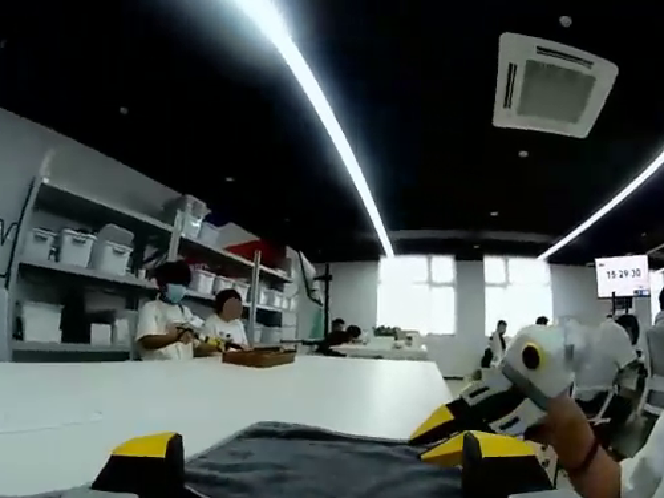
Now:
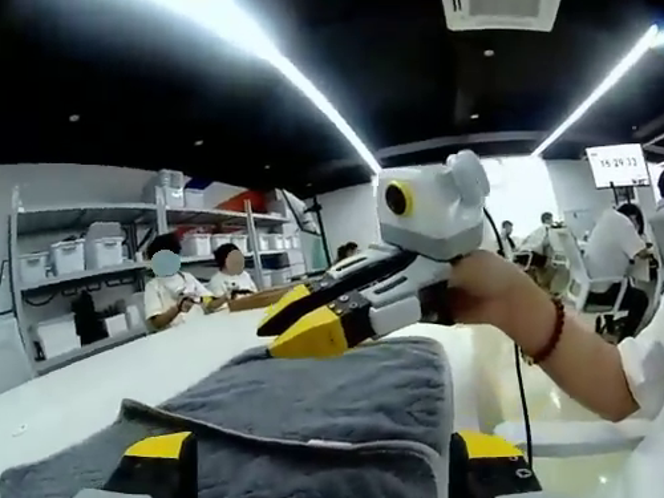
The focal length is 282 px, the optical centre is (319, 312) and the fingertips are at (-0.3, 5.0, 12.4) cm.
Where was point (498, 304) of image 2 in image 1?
[560, 432]
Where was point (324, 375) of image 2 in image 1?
[358, 471]
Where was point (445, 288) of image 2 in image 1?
[538, 426]
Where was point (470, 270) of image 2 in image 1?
[554, 411]
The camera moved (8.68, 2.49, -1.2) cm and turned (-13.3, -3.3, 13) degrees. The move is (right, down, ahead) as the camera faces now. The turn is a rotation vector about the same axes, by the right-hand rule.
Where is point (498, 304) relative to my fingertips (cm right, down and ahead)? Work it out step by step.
Match in image 1: (560, 432)
Lens distortion: too large to triangulate
Depth: about 20.0 cm
Right of the camera: about 14.9 cm
Down from the camera: about -0.6 cm
Offset = (right, down, depth) - fingertips = (14.9, -0.6, 20.0) - (-0.3, 5.0, 12.4) = (15.2, -5.6, 7.6) cm
Between the fingers? no
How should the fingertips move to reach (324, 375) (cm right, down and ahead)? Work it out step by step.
Match in image 1: (358, 471)
Lens distortion: too large to triangulate
Depth: about 33.4 cm
Right of the camera = (x - centre x) * depth / focal length = (324 - 319) * 33.4 / 282 = 0.6 cm
Down from the camera = (y - centre y) * depth / focal length = (375 - 312) * 33.4 / 282 = 7.5 cm
Offset = (right, down, depth) - fingertips = (0.6, 7.5, 33.4) - (-0.3, 5.0, 12.4) = (0.9, 2.5, 21.0) cm
Between the fingers? no
